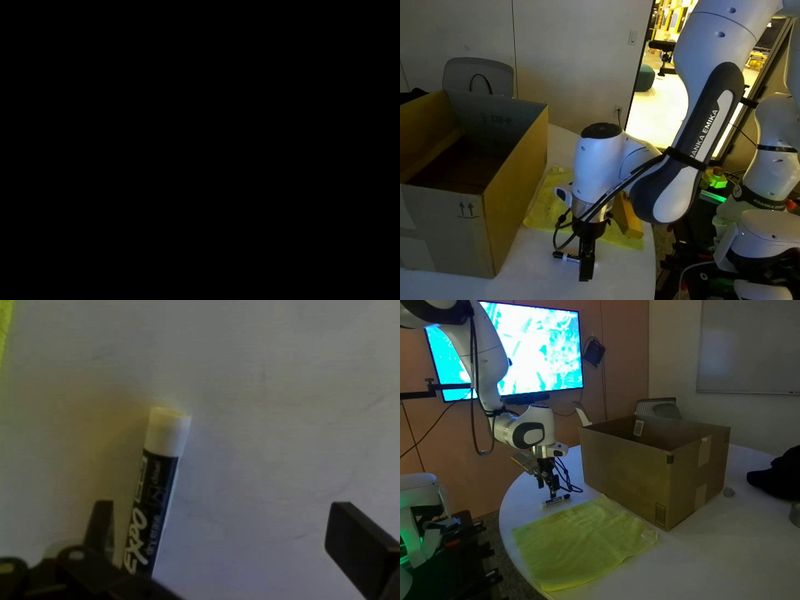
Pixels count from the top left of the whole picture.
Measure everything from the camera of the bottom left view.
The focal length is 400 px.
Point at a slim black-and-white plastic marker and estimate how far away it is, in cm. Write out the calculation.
Location: (155, 495)
Edges: (137, 488), (171, 495)
Apparent size = sqrt((171 - 137)^2 + (495 - 488)^2) = 35 px
Physical size: about 1.6 cm
Depth = focal length * physical size / apparent size = 400 * 1.6 / 35 = 18.3 cm
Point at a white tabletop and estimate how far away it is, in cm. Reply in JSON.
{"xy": [259, 452], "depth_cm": 19.1}
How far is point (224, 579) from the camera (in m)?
0.213
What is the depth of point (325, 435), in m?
0.191
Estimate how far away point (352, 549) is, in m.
0.141
